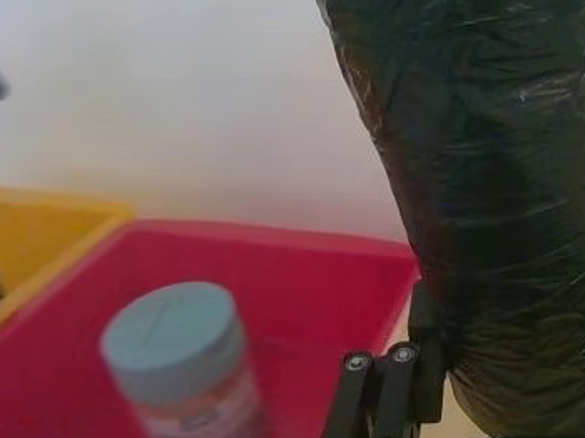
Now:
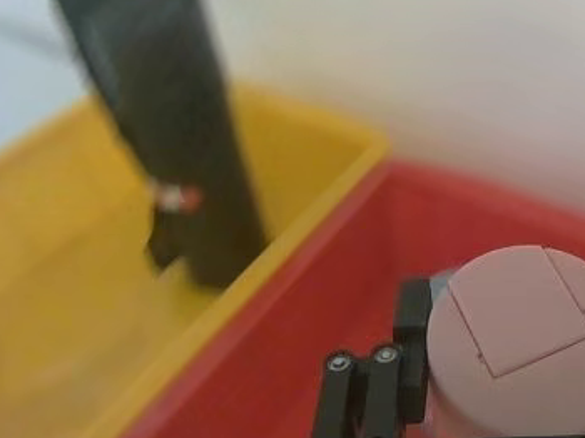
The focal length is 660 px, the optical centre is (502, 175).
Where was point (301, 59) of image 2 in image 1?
[52, 157]
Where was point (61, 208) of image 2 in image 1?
out of view
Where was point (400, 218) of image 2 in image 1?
[148, 275]
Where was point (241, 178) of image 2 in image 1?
out of view
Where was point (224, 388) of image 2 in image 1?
out of view
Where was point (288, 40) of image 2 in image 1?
[36, 142]
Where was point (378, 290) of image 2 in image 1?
hidden
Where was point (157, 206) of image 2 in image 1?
out of view
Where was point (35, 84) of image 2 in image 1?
out of view
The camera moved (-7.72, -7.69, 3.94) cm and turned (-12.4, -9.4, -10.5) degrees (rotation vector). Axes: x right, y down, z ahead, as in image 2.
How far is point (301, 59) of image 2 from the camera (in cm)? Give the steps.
Same point in image 1: (52, 157)
Lens distortion: too large to triangulate
Depth ≈ 38.5 cm
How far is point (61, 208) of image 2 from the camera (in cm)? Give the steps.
Same point in image 1: out of view, so can't triangulate
Depth ≈ 36.1 cm
